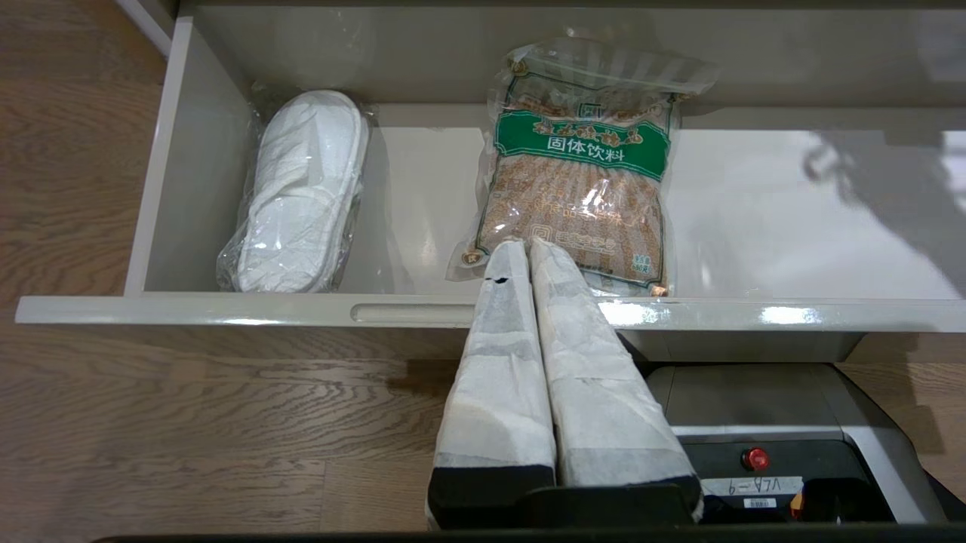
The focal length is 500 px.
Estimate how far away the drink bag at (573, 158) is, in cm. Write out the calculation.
Physical span ≈ 19.1 cm
Endpoints: (490, 143), (663, 176)
Span in the image = √((663 - 490)² + (176 - 143)²) = 176 px
Distance = focal length · physical span / span in the image = 500 · 19.1 / 176 = 54.3 cm
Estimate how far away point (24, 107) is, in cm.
105.0
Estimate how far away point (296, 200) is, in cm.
47.5
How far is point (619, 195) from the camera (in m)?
0.510
